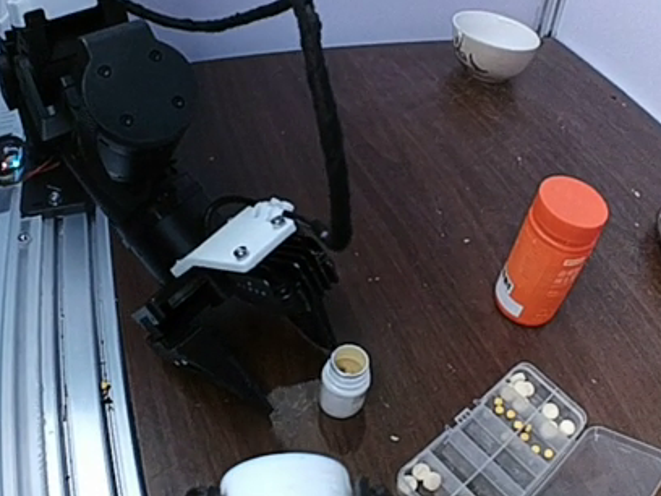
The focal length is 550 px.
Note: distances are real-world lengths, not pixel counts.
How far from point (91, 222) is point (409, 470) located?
0.32 metres

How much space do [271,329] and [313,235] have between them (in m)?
0.13

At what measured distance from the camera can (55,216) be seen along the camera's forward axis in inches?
16.96

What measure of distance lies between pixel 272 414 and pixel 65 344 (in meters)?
0.15

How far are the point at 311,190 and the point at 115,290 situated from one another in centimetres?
19.5

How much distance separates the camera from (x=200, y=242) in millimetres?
307

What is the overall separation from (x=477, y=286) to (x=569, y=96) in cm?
39.5

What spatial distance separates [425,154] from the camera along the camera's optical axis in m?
0.55

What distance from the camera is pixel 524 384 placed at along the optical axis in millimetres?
356

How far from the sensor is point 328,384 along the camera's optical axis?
31.9 cm

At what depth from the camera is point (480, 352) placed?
0.39 metres

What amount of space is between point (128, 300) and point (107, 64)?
7.94 inches

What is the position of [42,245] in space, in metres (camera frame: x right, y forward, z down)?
(-0.234, 0.406, 0.000)

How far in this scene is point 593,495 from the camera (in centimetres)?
29.3

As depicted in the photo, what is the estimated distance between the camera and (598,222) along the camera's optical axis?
33.2cm

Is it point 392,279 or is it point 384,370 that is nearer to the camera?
point 384,370

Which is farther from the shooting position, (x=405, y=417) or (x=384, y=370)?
(x=384, y=370)

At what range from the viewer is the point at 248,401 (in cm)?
32.4

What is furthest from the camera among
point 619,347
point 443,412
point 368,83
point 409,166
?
point 368,83

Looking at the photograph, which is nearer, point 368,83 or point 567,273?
point 567,273

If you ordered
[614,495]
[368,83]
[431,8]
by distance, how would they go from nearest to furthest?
[614,495] < [368,83] < [431,8]

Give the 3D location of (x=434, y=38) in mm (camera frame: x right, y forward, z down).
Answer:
(169, 812, -326)

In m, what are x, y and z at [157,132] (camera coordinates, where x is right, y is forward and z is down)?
(-0.079, 0.239, -0.053)
